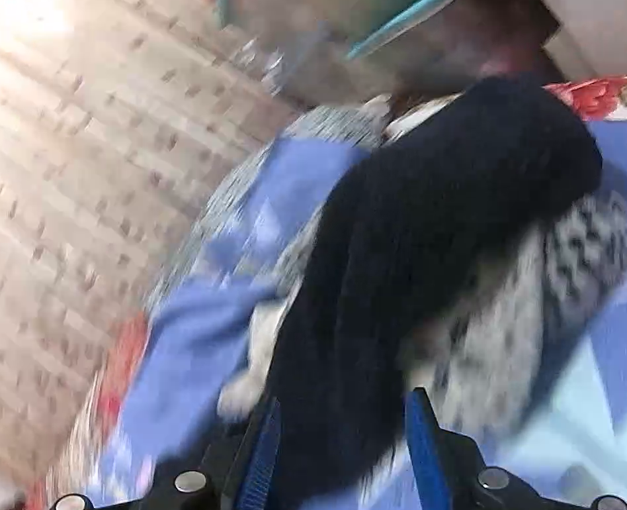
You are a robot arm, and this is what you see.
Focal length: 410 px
<question>Please determine how far apart the surface at (335, 49) and the surface at (176, 191) are. Give it in millimeters. Just the number.</question>
<answer>784</answer>
<question>How far away does the surface at (275, 47) sit from the point where this was shot? Give it in millimeters. Just the number.</question>
<answer>1151</answer>
<question>distance camera the surface at (176, 191)
Give it in millimeters. Just the number.</question>
<answer>1367</answer>
<question>The surface at (335, 49) and the surface at (294, 102): which of them is farther from the lens?</question>
<answer>surface at (294, 102)</answer>
